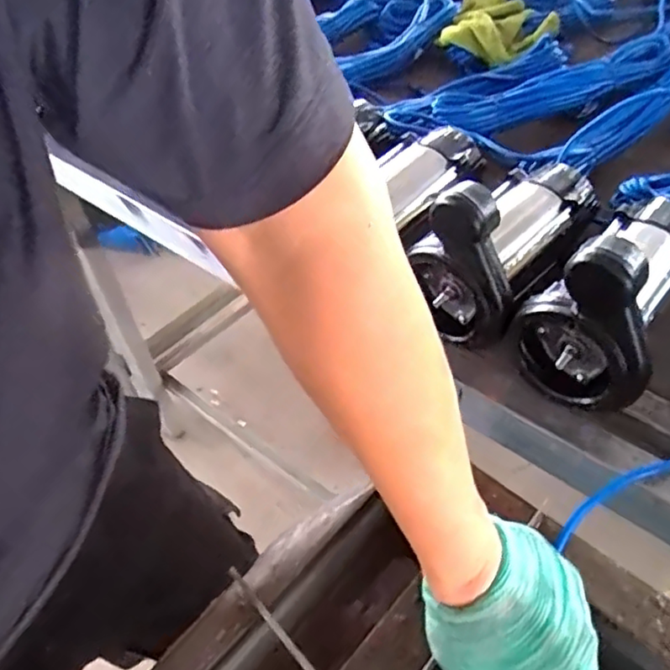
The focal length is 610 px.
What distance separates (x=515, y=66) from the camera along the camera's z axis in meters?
1.00

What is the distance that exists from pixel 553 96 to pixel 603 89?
0.238ft

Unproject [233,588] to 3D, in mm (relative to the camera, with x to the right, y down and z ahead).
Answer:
(-77, 193, 476)

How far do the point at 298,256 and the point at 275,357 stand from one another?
151.1 cm

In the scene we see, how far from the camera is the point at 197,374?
1733 millimetres

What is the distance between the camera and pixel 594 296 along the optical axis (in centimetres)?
47.1

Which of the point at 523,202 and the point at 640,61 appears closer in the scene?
the point at 523,202

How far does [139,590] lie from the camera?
60.0 centimetres

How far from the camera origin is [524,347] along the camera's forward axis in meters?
0.57

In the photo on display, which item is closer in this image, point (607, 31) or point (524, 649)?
point (524, 649)

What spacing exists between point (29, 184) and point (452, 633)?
13.11 inches

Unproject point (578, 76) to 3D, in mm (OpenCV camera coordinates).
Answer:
(362, -385, 884)

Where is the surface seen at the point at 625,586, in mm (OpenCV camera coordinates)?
(215, 186, 447)

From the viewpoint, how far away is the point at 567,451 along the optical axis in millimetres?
544

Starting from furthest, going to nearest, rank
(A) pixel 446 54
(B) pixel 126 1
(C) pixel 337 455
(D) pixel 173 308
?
(D) pixel 173 308
(C) pixel 337 455
(A) pixel 446 54
(B) pixel 126 1

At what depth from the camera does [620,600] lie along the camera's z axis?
0.44 metres

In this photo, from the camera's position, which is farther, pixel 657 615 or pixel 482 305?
pixel 482 305

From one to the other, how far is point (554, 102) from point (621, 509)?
0.65 m

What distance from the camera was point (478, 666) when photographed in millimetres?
365

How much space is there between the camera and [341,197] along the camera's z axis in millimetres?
250

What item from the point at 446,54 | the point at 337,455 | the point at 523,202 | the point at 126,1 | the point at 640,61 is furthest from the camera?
the point at 337,455

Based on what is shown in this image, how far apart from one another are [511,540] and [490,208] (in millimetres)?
268

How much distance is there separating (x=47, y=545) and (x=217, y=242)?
26.4cm
